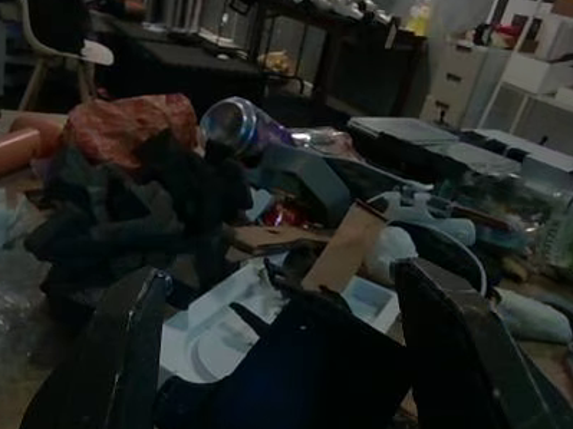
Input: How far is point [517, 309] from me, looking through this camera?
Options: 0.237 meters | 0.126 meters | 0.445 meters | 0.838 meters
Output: 0.445 meters
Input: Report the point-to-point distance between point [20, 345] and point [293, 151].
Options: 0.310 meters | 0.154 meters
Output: 0.310 meters
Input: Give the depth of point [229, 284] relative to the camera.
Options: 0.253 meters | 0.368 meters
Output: 0.368 meters
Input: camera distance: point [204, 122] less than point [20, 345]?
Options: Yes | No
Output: No
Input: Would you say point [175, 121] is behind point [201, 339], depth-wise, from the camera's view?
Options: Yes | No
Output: Yes
